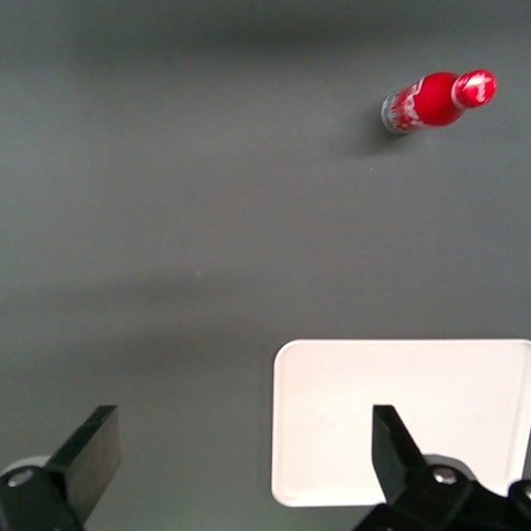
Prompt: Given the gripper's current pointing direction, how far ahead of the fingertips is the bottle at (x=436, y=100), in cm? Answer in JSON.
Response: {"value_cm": 26.1}

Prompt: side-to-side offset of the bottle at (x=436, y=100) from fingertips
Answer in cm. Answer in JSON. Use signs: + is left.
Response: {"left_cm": -16.3}

